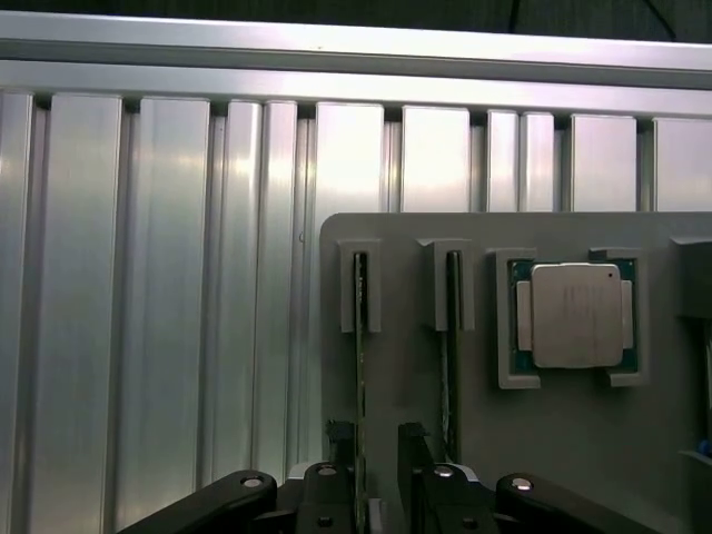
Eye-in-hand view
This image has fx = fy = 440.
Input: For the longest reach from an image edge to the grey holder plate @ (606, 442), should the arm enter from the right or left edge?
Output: Left
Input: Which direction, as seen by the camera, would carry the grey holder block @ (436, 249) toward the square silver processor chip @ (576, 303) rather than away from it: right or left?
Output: Right
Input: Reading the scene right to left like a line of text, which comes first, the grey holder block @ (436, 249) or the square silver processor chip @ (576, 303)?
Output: The square silver processor chip
